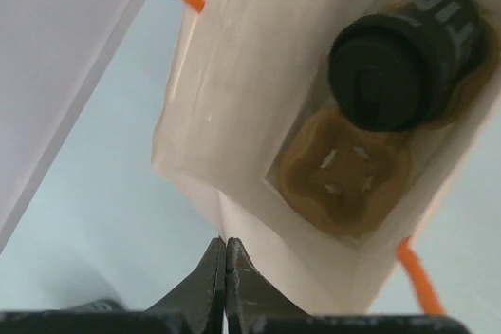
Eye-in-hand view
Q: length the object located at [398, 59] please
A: Roughly 11.8 centimeters.
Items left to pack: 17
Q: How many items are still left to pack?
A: There are 17 items left to pack.
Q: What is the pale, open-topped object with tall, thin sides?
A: It is an open container, like a bag or box.
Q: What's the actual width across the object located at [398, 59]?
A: Roughly 8.0 centimeters.
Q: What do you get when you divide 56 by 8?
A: Dividing 56 by 8 gives 7.
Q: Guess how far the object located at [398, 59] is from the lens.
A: Roughly 24.2 centimeters.
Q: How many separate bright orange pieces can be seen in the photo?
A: Two
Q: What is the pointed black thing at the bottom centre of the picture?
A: The gripper's closed fingers
